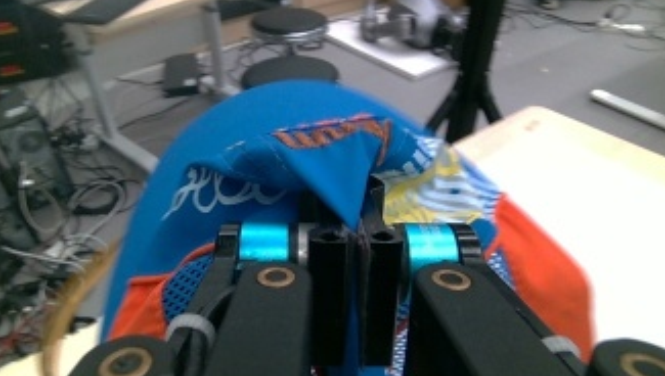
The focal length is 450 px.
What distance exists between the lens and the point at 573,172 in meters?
0.657

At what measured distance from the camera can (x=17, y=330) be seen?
113.8 centimetres

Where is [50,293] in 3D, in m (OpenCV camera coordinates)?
(-0.827, 0.309, 1.230)

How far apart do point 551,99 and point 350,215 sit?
2380mm

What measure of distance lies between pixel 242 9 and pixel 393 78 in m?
1.056

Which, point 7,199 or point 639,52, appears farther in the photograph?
point 639,52

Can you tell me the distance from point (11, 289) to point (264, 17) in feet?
4.386

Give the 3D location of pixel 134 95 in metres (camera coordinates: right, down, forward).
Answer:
(-1.019, -0.478, 2.193)

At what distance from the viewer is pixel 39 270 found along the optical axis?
128.7 cm

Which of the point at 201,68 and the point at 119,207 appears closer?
the point at 119,207

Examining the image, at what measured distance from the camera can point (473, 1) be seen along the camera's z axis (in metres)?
1.421

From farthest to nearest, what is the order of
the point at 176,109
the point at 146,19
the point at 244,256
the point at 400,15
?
the point at 400,15, the point at 176,109, the point at 146,19, the point at 244,256

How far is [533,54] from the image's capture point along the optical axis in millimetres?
2594

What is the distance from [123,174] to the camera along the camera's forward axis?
1.665 meters

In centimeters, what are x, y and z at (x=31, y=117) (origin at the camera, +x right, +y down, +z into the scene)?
(-98.6, -23.2, 136.9)

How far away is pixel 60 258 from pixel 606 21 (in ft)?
10.864

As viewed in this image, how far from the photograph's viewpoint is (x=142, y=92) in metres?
2.205

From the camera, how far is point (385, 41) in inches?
102.19

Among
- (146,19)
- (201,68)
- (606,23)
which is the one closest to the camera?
(146,19)

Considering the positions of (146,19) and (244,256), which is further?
(146,19)

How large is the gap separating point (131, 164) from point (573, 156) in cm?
154.7

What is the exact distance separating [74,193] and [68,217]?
128 mm

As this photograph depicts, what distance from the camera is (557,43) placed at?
269.1 centimetres
